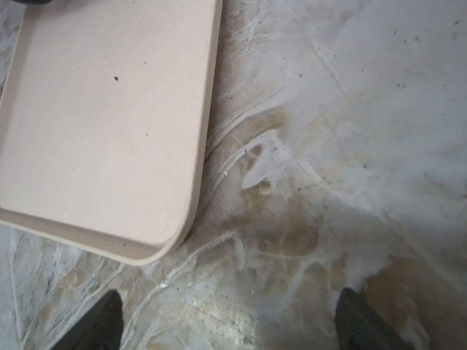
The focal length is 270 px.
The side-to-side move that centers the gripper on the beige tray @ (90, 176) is 4.0 inches left.
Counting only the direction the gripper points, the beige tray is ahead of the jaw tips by 4.0 inches.
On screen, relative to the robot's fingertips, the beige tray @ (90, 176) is higher.
